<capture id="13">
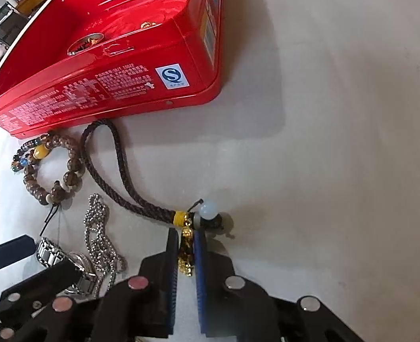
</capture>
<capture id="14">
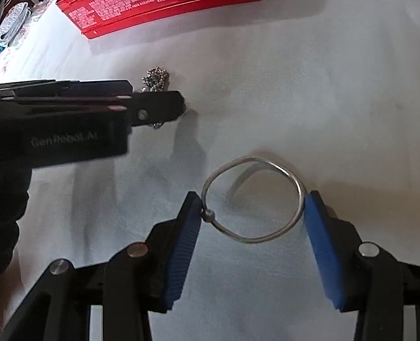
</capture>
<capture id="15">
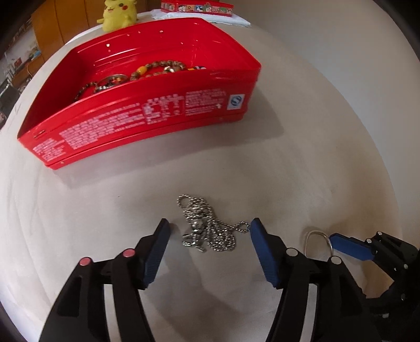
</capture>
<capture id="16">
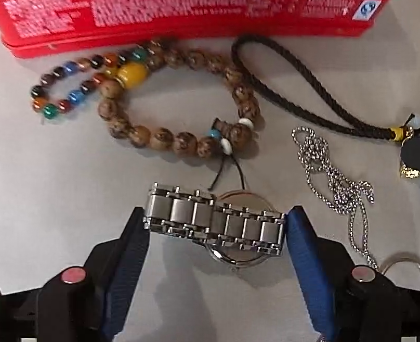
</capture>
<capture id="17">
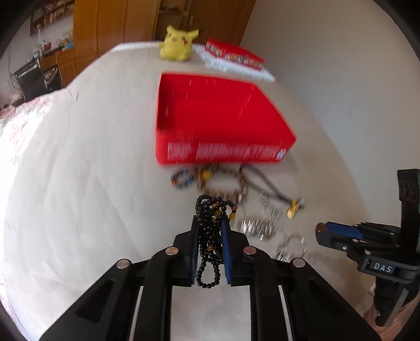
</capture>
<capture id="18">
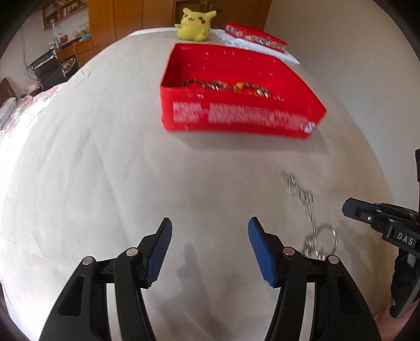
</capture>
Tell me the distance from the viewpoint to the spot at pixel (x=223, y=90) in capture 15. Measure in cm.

12.2 centimetres

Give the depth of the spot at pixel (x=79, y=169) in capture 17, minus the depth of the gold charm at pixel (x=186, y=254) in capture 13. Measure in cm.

9.0 centimetres

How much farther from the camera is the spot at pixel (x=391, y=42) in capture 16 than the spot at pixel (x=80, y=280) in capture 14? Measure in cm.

12.5 centimetres

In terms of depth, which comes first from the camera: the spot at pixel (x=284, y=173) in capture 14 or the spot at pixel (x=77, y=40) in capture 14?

The spot at pixel (x=284, y=173) in capture 14

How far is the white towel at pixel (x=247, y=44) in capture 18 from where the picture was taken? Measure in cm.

46.1 centimetres

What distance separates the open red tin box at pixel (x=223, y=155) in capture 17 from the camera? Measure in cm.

26.4 centimetres

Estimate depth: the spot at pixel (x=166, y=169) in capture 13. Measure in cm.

14.9 centimetres

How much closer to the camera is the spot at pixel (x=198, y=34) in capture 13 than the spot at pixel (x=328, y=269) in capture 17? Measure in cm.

9.0 centimetres

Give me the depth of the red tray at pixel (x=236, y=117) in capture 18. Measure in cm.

19.8 centimetres

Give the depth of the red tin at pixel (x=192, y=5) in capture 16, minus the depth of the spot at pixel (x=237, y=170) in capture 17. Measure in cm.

-13.4 centimetres

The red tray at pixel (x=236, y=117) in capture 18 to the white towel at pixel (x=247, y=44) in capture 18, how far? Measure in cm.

53.2 centimetres

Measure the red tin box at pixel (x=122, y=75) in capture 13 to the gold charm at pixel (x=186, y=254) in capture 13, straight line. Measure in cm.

11.2 centimetres

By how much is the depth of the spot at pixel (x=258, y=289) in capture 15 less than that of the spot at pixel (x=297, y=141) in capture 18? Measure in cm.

13.0 centimetres

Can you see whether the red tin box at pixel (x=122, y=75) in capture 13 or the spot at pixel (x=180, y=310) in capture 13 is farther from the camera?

The red tin box at pixel (x=122, y=75) in capture 13

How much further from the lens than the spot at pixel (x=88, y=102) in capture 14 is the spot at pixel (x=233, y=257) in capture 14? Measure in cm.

2.2 centimetres

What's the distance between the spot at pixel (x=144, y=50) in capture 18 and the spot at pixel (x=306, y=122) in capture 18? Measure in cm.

53.9 centimetres

